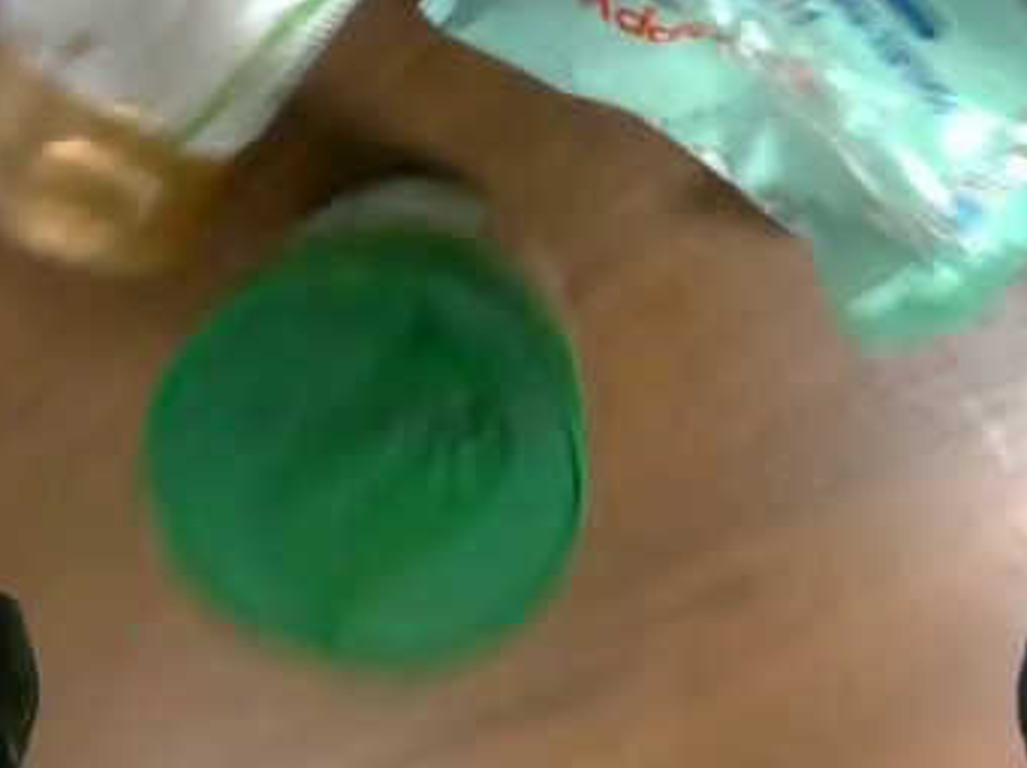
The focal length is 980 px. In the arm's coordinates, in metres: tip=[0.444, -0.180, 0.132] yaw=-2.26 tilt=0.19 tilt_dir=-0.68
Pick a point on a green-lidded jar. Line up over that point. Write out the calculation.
Green-lidded jar: pixel (365, 414)
Where the gripper would land: (516, 467)
Gap right in the picture: about -0.021 m
Gap up in the picture: about 0.008 m
Picture right, in the arm's axes = (cos(yaw), sin(yaw)) = (cos(-2.26), sin(-2.26)) = (-0.636, -0.772)
Picture up, in the arm's axes = (-sin(yaw), cos(yaw)) = (0.772, -0.636)
Move = gap right * picture right + gap up * picture up = -0.021 * (-0.636, -0.772) + 0.008 * (0.772, -0.636) = (0.020, 0.011) m
Goal = tip + move = (0.444, -0.180) + (0.020, 0.011) = (0.464, -0.169) m
Distance to move = sqrt(0.020^2 + 0.011^2) = 0.023 m
Lined up before the move (within 0.02 m)? 0.023 >= 0.02, so no
